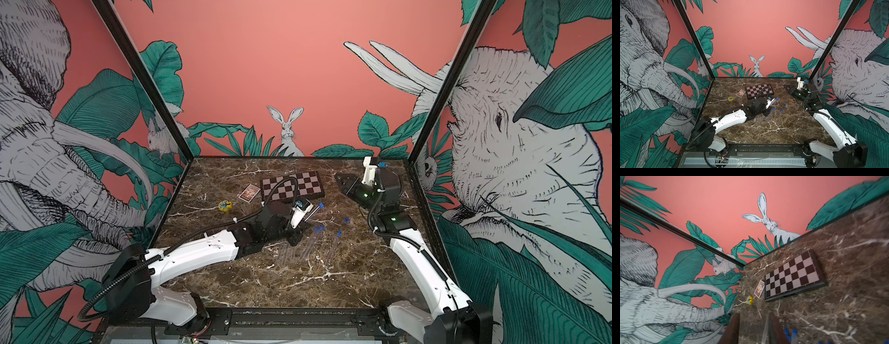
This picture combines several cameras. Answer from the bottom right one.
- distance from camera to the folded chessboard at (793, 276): 402mm.
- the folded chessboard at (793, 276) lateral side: Right.
